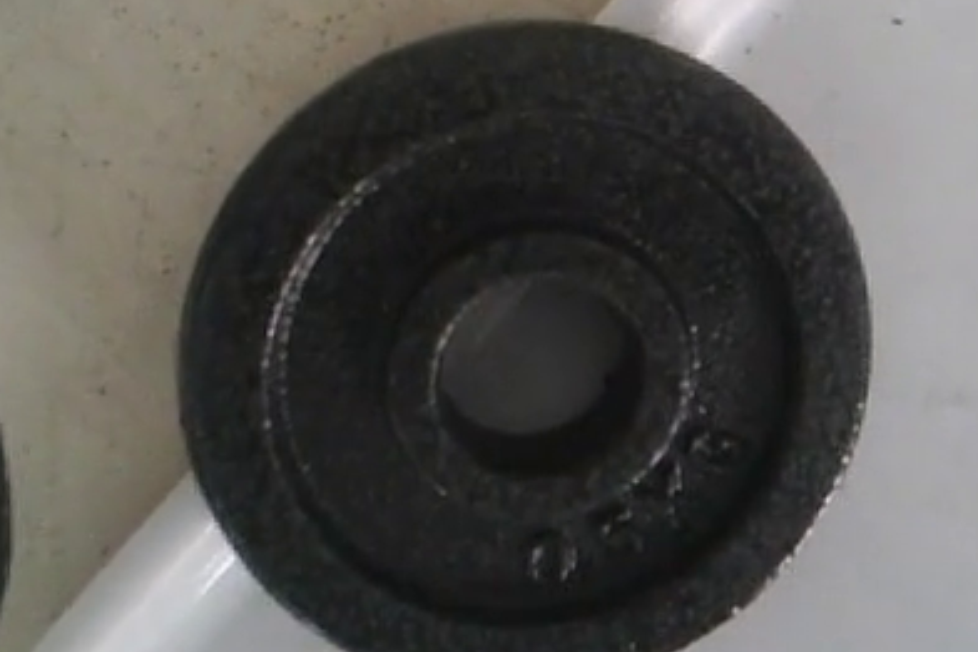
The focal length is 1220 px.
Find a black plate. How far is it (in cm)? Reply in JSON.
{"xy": [526, 357], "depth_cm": 17.3}
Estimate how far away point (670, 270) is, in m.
0.159
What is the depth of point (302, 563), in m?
0.158
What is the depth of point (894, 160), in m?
0.182
